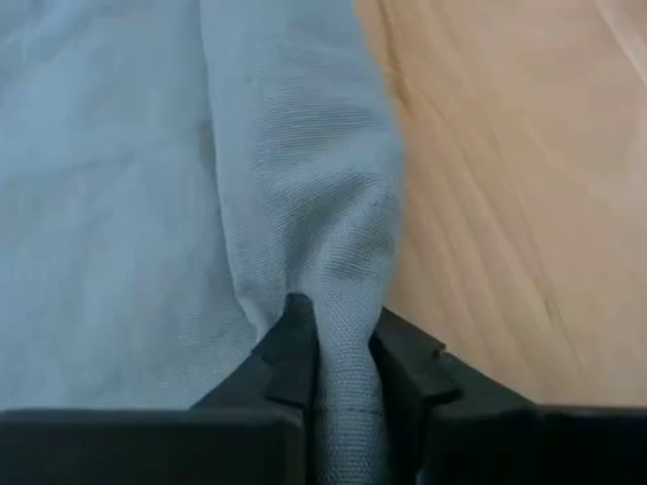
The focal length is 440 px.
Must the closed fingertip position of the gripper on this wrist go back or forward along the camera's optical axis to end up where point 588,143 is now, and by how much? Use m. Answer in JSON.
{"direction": "forward", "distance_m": 0.022}

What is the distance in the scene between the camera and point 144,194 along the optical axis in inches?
5.03

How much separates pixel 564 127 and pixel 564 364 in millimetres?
72

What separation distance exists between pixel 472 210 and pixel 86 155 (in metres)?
0.120

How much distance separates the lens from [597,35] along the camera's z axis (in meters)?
0.147

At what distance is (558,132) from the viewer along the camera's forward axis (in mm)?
134

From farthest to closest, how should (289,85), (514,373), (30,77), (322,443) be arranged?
(30,77)
(289,85)
(514,373)
(322,443)

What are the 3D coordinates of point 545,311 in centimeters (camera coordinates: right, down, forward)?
(5.3, 1.7, 10.8)

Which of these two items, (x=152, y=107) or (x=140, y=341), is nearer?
(x=140, y=341)

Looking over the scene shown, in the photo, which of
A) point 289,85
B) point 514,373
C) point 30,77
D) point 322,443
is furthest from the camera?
point 30,77

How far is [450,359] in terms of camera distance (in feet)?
0.239

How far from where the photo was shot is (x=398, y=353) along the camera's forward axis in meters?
0.074

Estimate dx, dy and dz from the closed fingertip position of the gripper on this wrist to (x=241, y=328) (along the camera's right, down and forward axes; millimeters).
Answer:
(-23, 2, 1)

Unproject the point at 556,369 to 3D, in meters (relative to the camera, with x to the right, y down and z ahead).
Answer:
(0.053, 0.029, 0.103)

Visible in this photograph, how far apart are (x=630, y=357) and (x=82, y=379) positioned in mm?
132

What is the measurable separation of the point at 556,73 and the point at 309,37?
0.079 meters

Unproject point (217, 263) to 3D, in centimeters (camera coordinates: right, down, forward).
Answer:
(-2.9, 0.6, 11.8)

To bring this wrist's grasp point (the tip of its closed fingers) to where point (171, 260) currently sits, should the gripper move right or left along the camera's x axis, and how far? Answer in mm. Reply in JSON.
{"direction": "left", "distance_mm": 44}

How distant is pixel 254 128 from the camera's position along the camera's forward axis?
12.4 cm

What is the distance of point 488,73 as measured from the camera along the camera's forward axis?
0.477 feet

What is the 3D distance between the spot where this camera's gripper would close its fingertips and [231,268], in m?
0.030

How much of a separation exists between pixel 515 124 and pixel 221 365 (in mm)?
111

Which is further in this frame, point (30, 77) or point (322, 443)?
point (30, 77)

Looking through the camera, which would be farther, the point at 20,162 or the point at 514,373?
the point at 20,162

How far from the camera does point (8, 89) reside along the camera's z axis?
0.153 meters

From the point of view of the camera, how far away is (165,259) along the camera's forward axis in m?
0.119

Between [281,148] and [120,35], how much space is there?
3.56 inches
